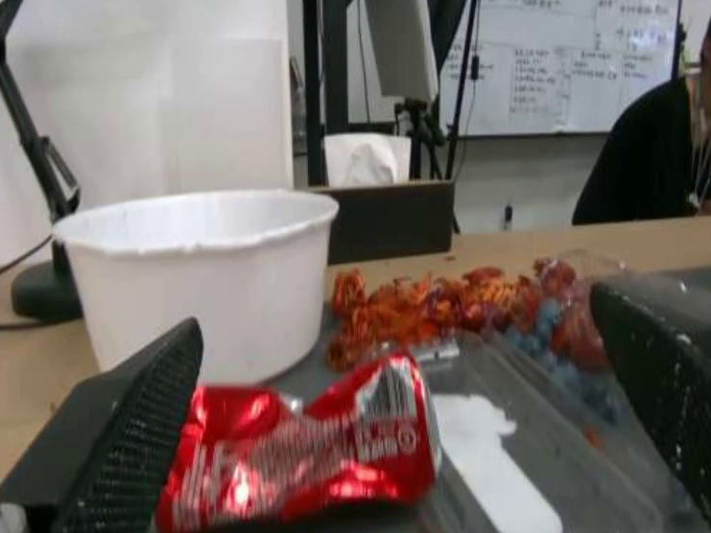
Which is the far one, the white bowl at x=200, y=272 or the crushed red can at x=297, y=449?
The white bowl is farther.
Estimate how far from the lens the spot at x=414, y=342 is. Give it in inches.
15.7 inches, roughly.
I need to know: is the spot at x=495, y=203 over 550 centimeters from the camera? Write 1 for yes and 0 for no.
0
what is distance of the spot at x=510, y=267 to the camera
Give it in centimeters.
The depth is 63.3 centimeters.
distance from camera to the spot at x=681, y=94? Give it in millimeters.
Estimated at 1630 millimeters.
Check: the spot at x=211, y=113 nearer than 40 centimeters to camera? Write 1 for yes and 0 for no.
0
